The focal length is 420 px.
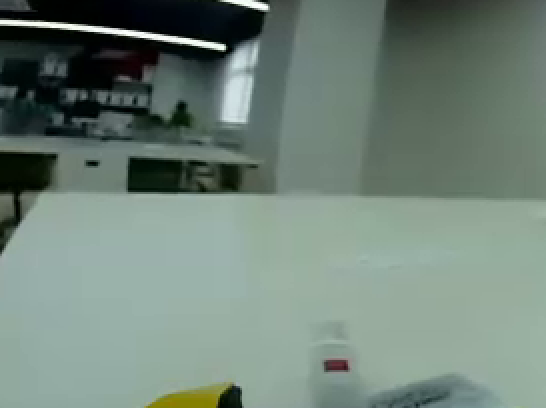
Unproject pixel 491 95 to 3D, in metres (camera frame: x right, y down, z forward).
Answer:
(1.632, -0.859, 2.873)

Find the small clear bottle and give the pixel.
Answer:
(335, 381)

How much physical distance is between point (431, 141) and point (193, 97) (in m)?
3.611

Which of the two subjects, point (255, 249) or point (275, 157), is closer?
point (255, 249)

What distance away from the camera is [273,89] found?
3070mm

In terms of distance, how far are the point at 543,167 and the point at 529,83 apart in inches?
25.63

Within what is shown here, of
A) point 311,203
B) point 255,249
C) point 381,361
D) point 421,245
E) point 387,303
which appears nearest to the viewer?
point 381,361

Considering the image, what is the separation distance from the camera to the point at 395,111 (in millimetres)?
3829

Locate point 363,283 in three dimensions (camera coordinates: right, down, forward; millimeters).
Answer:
(105, 95, 495)

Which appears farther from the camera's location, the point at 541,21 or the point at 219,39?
the point at 219,39

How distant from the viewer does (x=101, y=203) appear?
83.2 centimetres

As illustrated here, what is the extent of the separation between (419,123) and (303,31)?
1415 mm

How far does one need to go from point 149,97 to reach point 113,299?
5564 millimetres

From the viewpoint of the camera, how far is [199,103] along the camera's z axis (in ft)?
19.231

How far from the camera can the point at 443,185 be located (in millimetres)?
3295

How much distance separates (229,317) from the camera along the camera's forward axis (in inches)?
15.07

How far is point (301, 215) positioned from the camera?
0.901 metres

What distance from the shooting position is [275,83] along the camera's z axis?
3.049 meters
